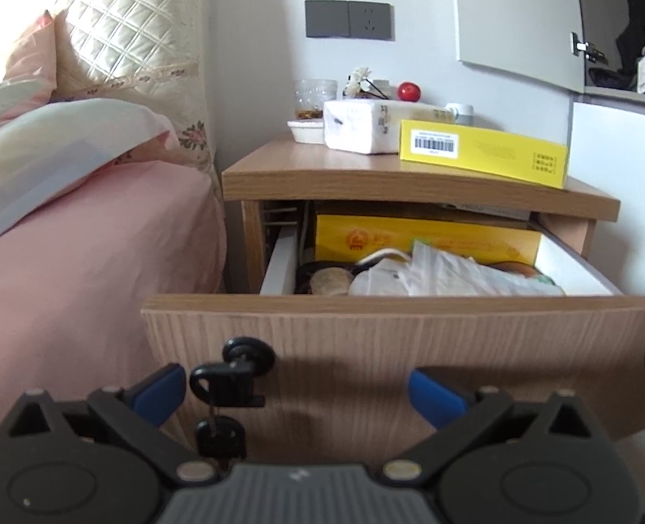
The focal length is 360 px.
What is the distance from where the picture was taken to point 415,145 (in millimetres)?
313

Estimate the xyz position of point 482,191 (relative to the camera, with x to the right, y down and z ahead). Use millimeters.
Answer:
(137, -62, 275)

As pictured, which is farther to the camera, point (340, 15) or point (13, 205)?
point (340, 15)

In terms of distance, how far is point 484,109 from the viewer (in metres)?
0.667

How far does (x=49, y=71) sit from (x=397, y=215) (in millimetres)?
649

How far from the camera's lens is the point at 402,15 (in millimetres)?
581

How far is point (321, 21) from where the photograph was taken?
1.911 ft

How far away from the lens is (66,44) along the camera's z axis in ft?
1.421

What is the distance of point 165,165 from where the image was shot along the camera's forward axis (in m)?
0.492

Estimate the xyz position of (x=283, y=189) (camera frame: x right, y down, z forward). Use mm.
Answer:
(-31, -59, 278)

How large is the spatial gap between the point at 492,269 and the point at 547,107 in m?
0.627

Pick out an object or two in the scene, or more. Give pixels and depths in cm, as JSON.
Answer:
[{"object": "wooden nightstand", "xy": [400, 185], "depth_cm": 27.5}, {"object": "flat yellow box", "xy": [481, 152], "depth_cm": 28.6}, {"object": "little red ball", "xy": [409, 91], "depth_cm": 39.9}, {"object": "pink bed", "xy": [58, 275], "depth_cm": 20.6}, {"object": "crumpled white plastic bag", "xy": [443, 275], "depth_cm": 30.6}, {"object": "drawer", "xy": [400, 341], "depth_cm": 13.3}]

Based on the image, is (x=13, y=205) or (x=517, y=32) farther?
(x=517, y=32)

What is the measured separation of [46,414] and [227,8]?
75.7 cm

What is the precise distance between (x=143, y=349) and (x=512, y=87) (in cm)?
84.4

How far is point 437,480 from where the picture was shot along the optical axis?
0.057 m

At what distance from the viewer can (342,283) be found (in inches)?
11.91

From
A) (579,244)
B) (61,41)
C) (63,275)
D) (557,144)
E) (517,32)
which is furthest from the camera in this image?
(517,32)
